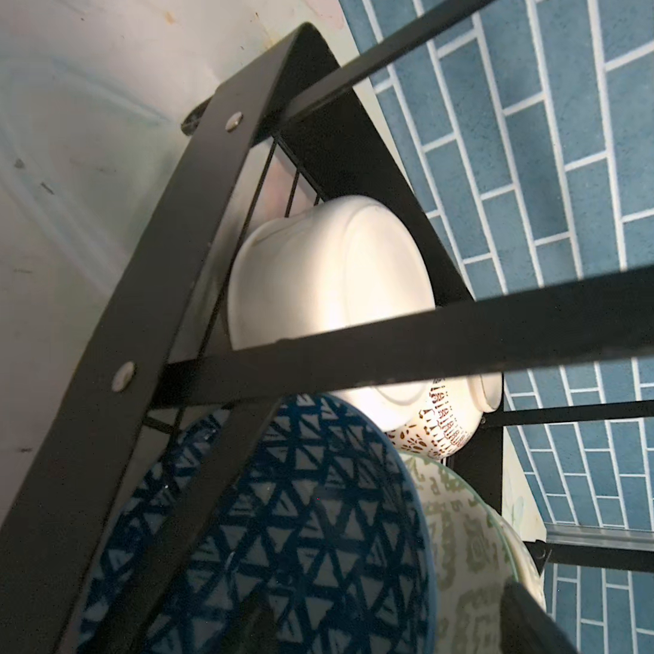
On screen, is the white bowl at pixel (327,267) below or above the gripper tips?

The white bowl at pixel (327,267) appears above the gripper tips in the photo.

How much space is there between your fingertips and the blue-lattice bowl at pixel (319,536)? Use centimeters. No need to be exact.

I estimate 7 cm.

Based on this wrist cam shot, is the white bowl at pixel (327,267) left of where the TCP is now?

yes

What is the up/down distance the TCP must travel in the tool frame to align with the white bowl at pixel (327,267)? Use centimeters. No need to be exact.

Should be 5 cm up.

